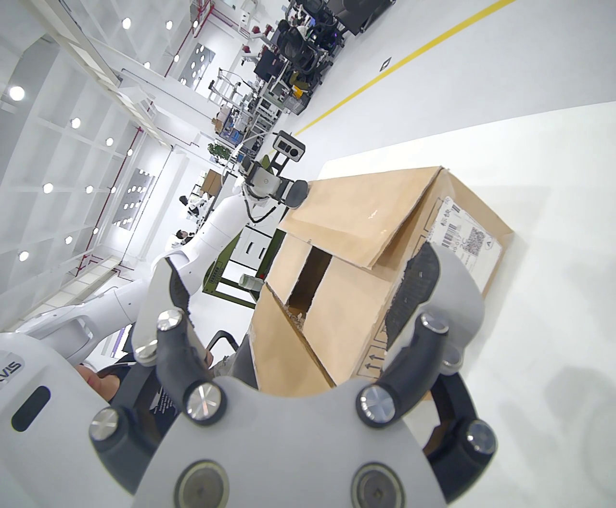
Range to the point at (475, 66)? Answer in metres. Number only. 1.188
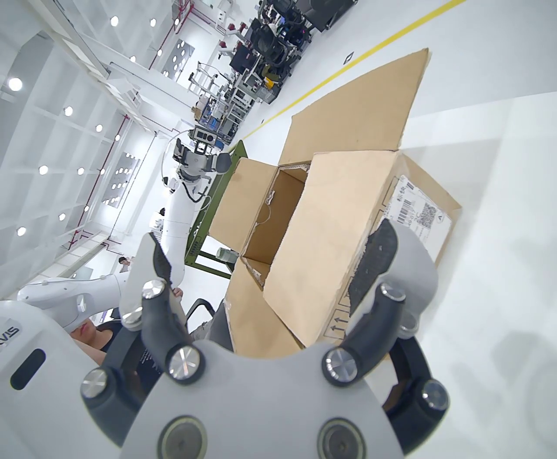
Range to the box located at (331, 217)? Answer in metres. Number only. 0.252
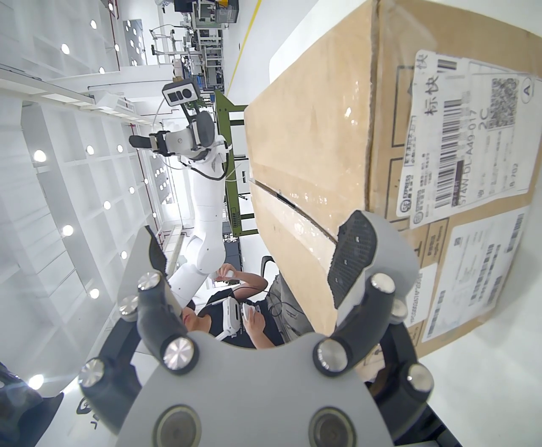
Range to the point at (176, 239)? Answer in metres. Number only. 6.724
